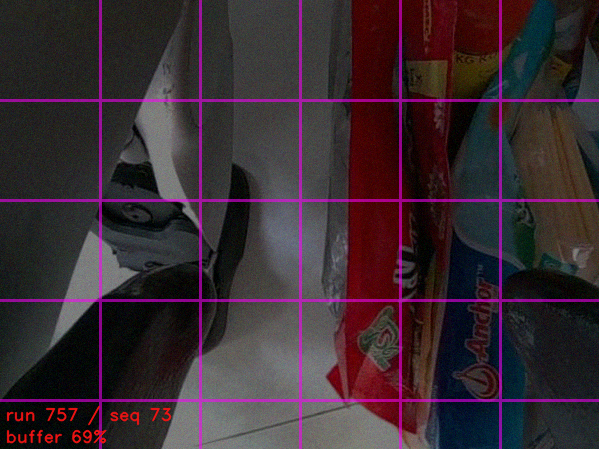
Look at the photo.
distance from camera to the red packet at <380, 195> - 16.1 cm
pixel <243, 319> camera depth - 54.5 cm
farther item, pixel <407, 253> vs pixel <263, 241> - pixel <263, 241>
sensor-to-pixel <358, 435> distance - 55.8 cm
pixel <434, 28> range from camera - 14.3 cm
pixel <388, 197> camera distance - 16.0 cm
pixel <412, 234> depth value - 15.9 cm
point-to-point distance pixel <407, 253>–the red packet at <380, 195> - 2.2 cm
